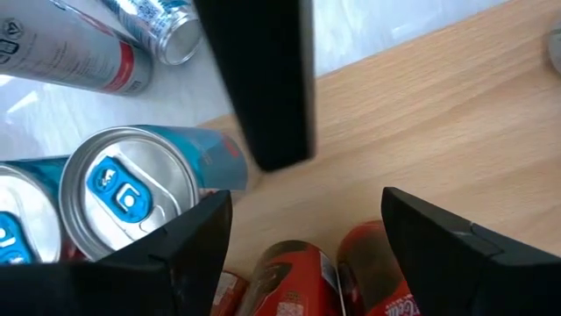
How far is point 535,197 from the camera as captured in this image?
0.667 feet

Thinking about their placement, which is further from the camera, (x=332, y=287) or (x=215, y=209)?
(x=332, y=287)

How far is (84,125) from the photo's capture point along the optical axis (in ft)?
0.969

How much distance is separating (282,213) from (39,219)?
0.158 m

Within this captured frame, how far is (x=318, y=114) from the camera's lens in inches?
8.62

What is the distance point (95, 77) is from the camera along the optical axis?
8.27 inches

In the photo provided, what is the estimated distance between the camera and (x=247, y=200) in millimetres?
233

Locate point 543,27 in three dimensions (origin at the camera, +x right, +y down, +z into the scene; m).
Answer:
(0.181, -0.089, 0.193)

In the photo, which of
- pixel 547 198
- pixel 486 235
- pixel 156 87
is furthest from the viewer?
pixel 156 87

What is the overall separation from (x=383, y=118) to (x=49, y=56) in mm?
221

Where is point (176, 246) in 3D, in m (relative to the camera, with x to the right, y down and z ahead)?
(-0.023, 0.020, 0.063)

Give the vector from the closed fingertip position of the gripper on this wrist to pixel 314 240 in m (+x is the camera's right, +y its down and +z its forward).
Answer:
(0.018, 0.048, 0.119)

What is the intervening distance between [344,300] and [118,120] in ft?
0.879

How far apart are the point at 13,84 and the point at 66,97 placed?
0.063 meters

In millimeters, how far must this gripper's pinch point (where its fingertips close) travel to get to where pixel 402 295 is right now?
60

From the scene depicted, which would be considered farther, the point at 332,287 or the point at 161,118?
the point at 161,118

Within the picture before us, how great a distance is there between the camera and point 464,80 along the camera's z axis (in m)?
0.203

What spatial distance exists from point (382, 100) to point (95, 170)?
187 mm

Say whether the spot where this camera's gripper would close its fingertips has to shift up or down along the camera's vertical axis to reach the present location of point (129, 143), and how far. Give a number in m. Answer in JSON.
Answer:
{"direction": "up", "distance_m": 0.024}

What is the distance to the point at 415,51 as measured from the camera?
0.674ft

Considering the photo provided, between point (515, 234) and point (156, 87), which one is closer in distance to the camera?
point (515, 234)

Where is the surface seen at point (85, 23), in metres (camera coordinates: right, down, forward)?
(-0.124, -0.086, 0.180)

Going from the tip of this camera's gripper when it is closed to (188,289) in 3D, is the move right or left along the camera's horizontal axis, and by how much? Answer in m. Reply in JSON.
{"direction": "left", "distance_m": 0.032}

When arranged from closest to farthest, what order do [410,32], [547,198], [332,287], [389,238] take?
1. [389,238]
2. [332,287]
3. [547,198]
4. [410,32]

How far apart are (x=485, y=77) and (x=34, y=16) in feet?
0.918

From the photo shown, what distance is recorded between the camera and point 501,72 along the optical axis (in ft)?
0.653

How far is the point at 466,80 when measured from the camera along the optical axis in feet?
0.665
